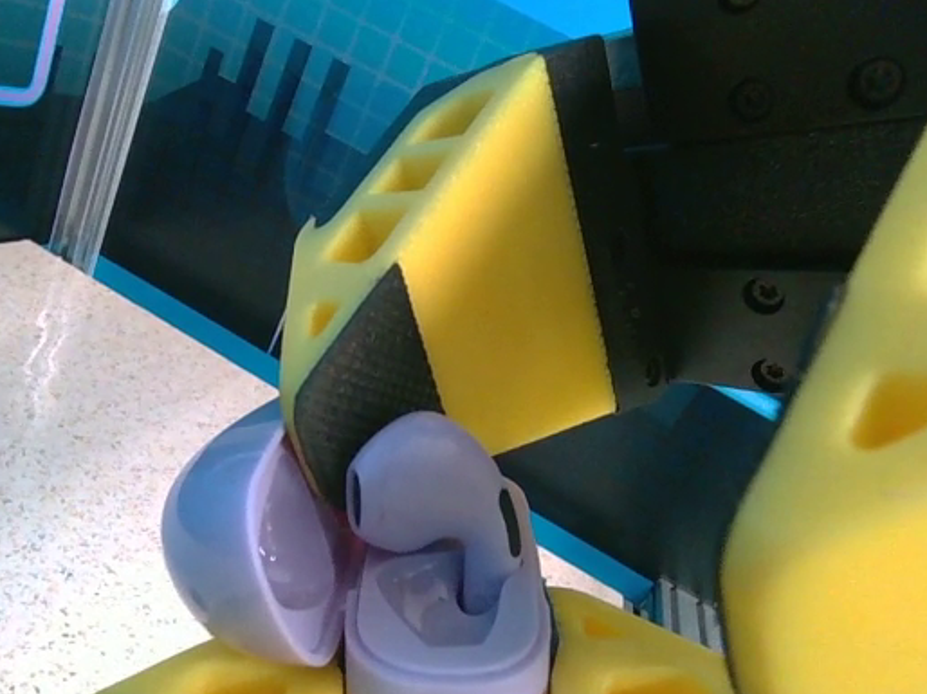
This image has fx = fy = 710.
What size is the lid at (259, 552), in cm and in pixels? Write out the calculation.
Physical size ~ 2.4 cm
Endpoints: (200, 451), (324, 663)
Apparent size = sqrt((324 - 200)**2 + (663 - 451)**2) = 246 px
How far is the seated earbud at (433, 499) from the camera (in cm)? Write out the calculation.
Physical size ~ 2.1 cm
Endpoints: (362, 450), (520, 558)
Apparent size = sqrt((520 - 362)**2 + (558 - 450)**2) = 191 px
Distance from the camera = focal length * physical size / apparent size = 710 * 2.1 / 191 = 7.8 cm
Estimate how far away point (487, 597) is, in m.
0.074
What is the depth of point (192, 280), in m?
0.778
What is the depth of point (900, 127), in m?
0.093
